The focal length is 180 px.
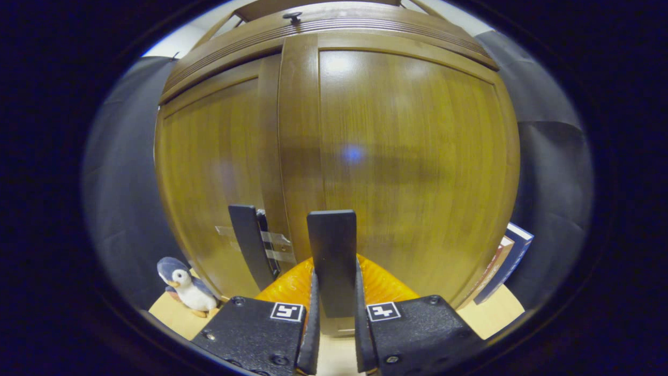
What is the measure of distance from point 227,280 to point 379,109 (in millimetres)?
367

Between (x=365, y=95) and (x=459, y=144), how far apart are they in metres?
0.10

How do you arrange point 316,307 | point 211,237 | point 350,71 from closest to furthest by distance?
point 316,307
point 350,71
point 211,237

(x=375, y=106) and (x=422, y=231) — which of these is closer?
(x=375, y=106)

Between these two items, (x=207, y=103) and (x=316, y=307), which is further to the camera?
(x=207, y=103)

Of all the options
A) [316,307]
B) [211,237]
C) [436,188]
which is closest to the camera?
[316,307]

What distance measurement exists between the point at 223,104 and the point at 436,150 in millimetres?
226

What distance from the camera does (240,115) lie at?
142 millimetres

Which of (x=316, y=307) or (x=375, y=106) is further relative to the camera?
(x=375, y=106)

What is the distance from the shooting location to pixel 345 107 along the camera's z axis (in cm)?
12.9

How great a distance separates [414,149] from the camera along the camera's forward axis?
135 mm

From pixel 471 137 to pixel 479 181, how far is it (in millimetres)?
55

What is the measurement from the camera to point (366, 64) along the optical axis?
117 mm

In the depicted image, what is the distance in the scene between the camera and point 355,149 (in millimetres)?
138

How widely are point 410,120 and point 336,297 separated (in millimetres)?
179

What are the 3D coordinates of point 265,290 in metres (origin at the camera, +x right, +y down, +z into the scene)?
(-0.041, 0.069, 0.079)

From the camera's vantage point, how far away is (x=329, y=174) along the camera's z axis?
14.3cm

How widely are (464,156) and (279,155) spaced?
174mm

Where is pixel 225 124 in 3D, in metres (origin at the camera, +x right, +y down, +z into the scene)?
(-0.117, -0.079, 0.146)

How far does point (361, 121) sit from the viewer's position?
0.13 m

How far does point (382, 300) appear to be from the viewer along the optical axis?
71 mm

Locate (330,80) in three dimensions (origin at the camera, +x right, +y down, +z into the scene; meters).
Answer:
(-0.003, -0.106, 0.122)

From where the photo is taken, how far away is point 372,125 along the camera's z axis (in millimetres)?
132
